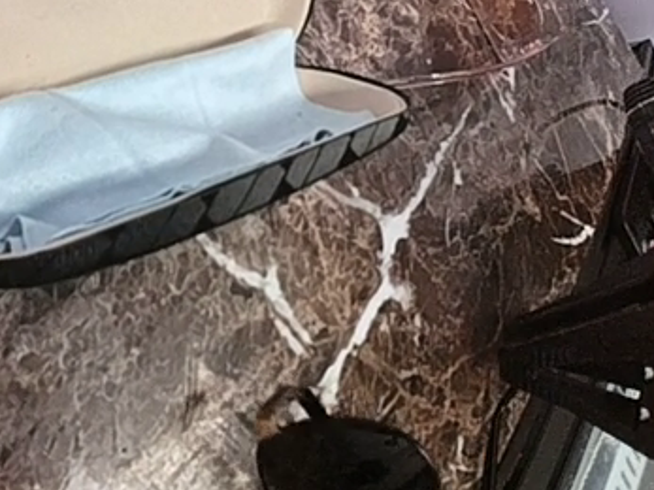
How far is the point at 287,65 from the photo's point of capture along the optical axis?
0.731 ft

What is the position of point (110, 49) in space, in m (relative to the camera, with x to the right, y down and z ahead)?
(-0.067, -0.061, 0.187)

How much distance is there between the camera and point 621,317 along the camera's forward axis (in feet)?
0.73

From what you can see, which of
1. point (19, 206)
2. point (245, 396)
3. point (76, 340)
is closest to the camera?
point (19, 206)

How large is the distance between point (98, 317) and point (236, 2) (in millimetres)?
116

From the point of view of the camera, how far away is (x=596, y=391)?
0.796 feet

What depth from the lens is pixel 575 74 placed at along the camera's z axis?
1.416 feet

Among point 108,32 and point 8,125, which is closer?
point 8,125

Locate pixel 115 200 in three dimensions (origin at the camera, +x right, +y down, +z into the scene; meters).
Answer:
(-0.050, -0.010, 0.149)

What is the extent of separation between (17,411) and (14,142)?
7.1 cm

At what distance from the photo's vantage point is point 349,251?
243 mm

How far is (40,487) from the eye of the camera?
0.497 feet

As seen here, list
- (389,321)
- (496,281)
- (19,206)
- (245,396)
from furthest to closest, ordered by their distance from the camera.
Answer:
(496,281) > (389,321) > (245,396) > (19,206)

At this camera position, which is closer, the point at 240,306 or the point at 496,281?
the point at 240,306

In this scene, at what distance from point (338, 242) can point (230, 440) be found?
8.4 centimetres

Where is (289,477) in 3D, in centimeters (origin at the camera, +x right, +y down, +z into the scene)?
(-1.0, 7.3, 19.4)

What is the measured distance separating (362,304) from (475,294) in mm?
71

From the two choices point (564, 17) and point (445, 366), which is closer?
point (445, 366)

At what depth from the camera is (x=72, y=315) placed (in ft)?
0.55

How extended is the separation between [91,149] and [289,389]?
10.3 centimetres

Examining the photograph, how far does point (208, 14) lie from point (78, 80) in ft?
0.17

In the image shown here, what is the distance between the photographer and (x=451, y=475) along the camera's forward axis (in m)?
0.25

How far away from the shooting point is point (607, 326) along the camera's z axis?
0.740ft
